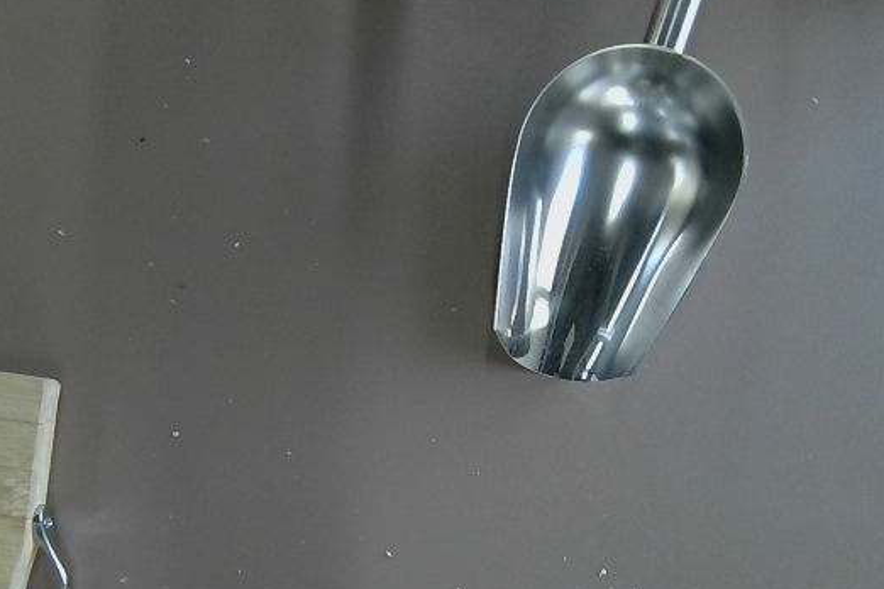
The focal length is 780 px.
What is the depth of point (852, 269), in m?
0.374
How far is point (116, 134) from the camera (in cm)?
38.0
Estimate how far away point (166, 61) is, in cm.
37.9
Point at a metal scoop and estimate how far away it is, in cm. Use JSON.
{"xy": [630, 148], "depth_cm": 34.9}
